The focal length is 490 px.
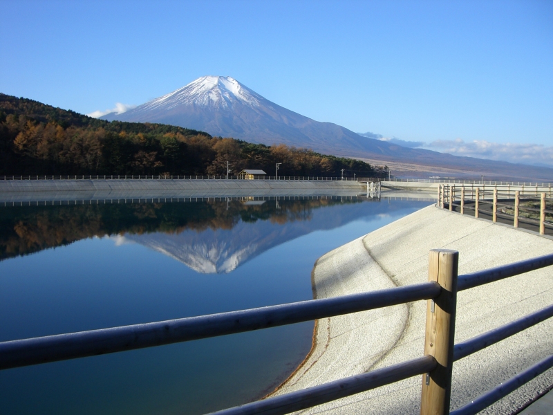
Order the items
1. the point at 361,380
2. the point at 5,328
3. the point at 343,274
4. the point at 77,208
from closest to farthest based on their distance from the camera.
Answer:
the point at 361,380 < the point at 5,328 < the point at 343,274 < the point at 77,208

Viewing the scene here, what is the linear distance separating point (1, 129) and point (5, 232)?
49.7 m

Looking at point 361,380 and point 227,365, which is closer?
point 361,380

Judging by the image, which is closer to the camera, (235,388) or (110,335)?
(110,335)

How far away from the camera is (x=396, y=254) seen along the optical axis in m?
15.6

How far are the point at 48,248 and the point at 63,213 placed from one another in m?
16.5

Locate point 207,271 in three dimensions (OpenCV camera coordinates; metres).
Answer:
(-2.54, 2.34, 17.89)

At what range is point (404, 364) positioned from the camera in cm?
194

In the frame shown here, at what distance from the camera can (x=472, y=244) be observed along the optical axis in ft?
42.6

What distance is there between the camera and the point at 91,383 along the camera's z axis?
26.0 feet

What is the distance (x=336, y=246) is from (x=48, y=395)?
1664 cm

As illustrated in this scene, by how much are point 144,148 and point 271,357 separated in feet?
244

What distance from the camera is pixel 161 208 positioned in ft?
141

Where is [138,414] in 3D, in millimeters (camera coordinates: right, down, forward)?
(-1925, 2890, 6836)

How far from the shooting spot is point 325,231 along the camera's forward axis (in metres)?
29.1

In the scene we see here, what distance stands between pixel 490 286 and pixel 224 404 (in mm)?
4767

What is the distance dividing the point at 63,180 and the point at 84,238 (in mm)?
43852

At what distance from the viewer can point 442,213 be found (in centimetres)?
2078

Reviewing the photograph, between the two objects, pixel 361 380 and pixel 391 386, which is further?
pixel 391 386

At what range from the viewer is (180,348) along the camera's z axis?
9312mm

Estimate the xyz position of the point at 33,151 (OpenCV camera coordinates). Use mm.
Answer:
(-34642, -8032, 69812)

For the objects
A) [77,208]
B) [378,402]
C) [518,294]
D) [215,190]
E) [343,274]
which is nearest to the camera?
[378,402]

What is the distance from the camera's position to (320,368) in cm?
791
